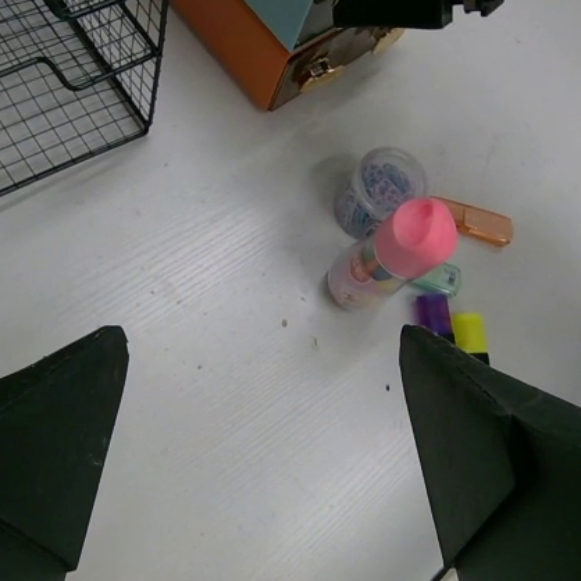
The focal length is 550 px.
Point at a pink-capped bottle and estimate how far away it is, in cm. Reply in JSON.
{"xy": [417, 238], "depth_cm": 30.7}
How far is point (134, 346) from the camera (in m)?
0.38
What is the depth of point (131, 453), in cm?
35.5
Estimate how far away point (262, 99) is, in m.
0.44
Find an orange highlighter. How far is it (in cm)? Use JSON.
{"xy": [488, 227], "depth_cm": 46.6}
